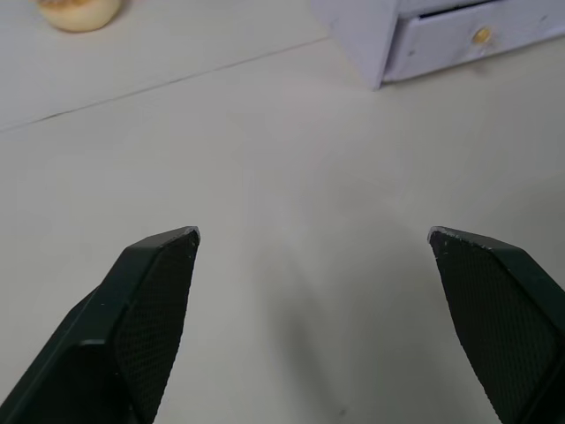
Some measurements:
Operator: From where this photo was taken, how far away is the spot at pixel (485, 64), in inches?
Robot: Maybe 12.5 inches.
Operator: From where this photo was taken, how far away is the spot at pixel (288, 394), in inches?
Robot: Maybe 6.7 inches.
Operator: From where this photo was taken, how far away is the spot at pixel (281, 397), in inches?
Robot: Maybe 6.6 inches.
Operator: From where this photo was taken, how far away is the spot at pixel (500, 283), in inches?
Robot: Maybe 2.7 inches.
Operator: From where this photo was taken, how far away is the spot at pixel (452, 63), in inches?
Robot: Maybe 11.4 inches.
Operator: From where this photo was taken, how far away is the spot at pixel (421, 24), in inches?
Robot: Maybe 9.6 inches.
